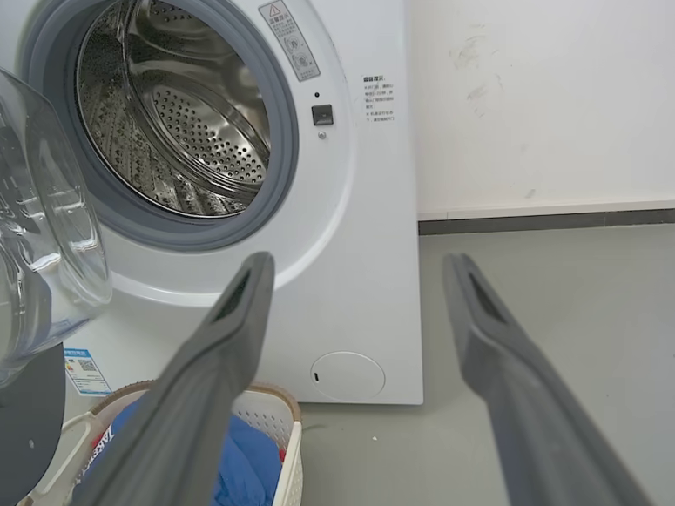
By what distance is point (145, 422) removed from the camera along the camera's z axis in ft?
0.228

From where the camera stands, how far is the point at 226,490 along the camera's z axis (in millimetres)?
524

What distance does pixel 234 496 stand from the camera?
0.523 m

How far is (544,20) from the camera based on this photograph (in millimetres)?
880

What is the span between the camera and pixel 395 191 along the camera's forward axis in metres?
0.488

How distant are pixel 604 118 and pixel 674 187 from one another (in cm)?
26.9

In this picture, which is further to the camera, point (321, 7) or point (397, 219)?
point (397, 219)

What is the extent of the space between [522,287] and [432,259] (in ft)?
0.721

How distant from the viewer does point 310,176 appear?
0.515 m

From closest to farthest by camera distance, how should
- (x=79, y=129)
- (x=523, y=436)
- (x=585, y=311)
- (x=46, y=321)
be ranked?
(x=523, y=436)
(x=46, y=321)
(x=79, y=129)
(x=585, y=311)

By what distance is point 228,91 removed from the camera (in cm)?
85.8

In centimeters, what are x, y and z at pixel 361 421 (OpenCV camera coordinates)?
(3.7, 27.5, 70.7)

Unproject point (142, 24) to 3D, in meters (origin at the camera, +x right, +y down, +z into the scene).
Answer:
(-0.380, -0.444, 0.827)

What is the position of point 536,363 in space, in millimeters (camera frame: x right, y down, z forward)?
(35, 20, 76)

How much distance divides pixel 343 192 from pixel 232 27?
21.1 cm

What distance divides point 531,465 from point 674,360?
85.8 cm

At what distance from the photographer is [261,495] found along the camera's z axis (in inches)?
20.19

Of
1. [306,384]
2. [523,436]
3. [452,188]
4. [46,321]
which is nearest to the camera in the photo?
[523,436]

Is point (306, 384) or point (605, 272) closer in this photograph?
point (306, 384)

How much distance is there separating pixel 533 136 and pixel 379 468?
2.669 feet

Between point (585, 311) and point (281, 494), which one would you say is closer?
point (281, 494)

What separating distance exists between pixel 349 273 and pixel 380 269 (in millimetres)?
40

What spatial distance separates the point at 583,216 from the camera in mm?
1089
